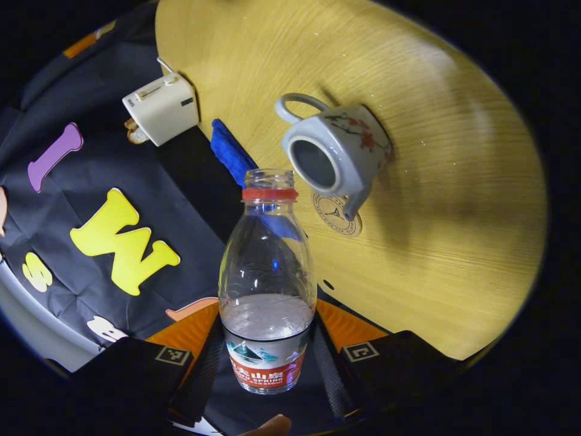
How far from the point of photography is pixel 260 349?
8.5 cm

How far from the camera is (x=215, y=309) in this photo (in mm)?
112

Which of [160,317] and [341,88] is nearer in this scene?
[341,88]

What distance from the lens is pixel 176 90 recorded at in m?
0.273

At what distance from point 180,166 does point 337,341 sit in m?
0.601

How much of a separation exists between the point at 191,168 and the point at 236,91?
36.0cm

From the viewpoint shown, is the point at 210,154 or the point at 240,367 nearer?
the point at 240,367

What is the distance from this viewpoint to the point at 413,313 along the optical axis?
0.917 feet

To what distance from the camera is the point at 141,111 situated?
251 mm

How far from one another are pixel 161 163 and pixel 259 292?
577 millimetres

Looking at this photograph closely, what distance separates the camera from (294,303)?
0.092 m

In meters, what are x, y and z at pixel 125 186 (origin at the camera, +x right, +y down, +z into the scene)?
(-0.501, -0.117, 0.427)

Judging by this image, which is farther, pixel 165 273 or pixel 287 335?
pixel 165 273

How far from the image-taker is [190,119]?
0.397 metres

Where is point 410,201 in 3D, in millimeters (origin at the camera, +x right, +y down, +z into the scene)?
(116, -18, 160)

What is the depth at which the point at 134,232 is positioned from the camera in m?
0.462

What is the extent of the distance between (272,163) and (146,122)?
0.301m
